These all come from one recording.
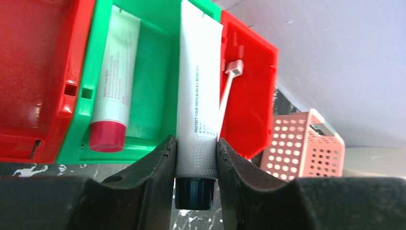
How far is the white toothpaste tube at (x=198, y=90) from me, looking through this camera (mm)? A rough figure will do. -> ~151mm
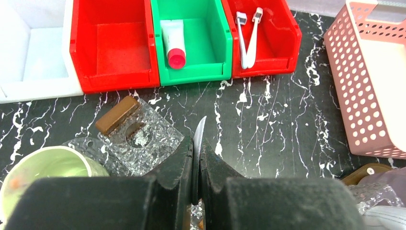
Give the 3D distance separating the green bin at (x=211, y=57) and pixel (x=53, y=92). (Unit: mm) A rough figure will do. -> ~272mm
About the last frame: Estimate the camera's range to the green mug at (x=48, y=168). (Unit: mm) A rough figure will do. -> ~241mm
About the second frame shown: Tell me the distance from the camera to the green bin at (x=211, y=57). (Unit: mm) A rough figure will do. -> ~400mm
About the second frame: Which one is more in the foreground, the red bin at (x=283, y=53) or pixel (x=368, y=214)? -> Pixel (x=368, y=214)
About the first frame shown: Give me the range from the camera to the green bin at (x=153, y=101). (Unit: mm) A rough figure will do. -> ~257mm
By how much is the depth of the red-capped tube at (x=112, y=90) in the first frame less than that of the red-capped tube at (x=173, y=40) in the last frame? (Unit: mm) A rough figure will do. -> 165mm
